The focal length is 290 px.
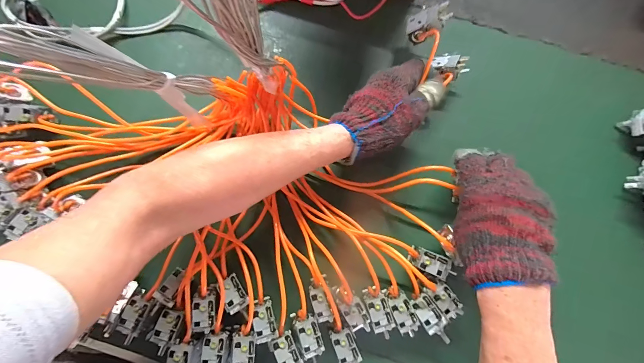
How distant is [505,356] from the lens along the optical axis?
260mm

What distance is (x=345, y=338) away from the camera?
0.321 m

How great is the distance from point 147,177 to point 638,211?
60.1 centimetres

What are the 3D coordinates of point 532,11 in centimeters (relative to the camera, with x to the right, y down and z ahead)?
(33.8, -27.4, 47.1)

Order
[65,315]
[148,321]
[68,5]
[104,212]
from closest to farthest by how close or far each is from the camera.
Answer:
[65,315], [104,212], [148,321], [68,5]

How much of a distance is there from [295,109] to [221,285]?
0.240m

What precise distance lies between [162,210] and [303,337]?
0.200m

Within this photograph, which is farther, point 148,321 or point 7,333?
point 148,321

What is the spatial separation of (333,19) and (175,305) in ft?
1.550

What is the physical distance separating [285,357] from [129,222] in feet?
0.700

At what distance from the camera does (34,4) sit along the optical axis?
43.5 centimetres

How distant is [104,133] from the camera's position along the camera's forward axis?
0.357 metres

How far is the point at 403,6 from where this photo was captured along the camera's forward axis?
0.484 m

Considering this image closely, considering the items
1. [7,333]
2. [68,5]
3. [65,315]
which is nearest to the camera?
[7,333]

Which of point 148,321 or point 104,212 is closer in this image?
point 104,212

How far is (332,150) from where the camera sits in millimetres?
314

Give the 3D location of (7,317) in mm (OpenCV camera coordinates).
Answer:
(-163, 70, 151)

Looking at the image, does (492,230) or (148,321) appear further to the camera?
(148,321)

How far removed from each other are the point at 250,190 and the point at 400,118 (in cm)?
17.6

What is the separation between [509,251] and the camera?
0.275 metres

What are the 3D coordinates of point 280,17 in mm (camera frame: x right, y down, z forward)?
(-64, -257, 458)

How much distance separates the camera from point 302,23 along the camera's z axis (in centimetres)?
46.5

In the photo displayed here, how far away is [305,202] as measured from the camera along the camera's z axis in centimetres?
37.1
